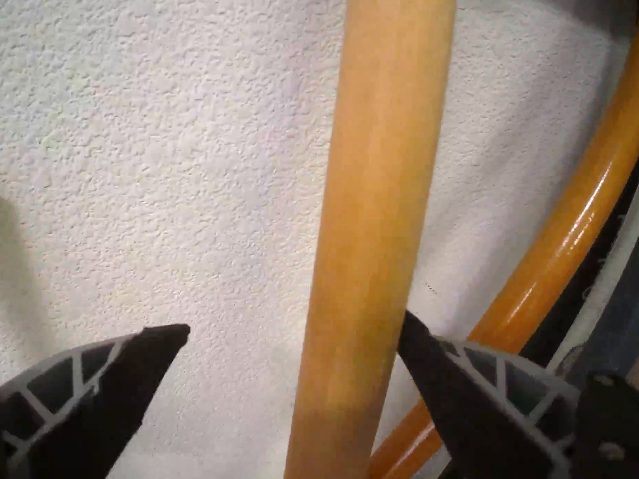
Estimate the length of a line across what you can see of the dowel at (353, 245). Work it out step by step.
Actual size ≈ 2.9 cm
Opposite edges: (318, 241), (416, 254)
Apparent size = √((416 - 318)² + (254 - 241)²) = 99 px
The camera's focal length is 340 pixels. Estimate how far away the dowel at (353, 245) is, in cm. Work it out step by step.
Depth = focal length · actual size / apparent size = 340 · 2.9 / 99 = 10.0 cm
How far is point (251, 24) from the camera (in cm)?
14.5
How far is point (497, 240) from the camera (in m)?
0.249
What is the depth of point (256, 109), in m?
0.165
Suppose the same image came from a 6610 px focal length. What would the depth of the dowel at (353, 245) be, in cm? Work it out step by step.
Depth = focal length · actual size / apparent size = 6610 · 2.9 / 99 = 193.6 cm
